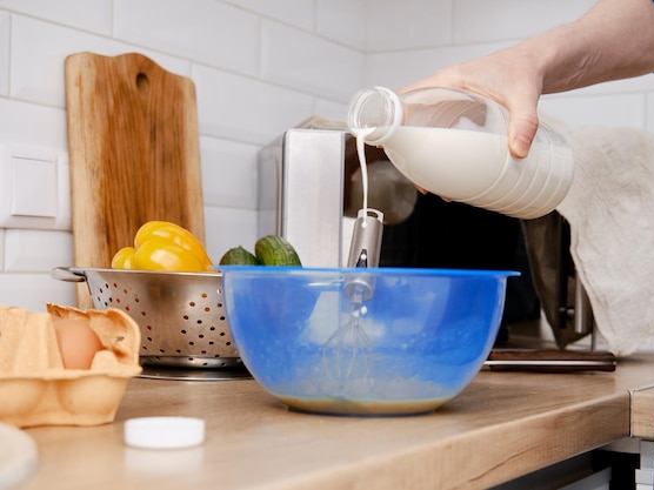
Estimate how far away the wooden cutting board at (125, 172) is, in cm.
127.3
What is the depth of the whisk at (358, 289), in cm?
69.7
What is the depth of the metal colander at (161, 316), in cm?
96.5
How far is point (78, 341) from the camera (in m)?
0.669
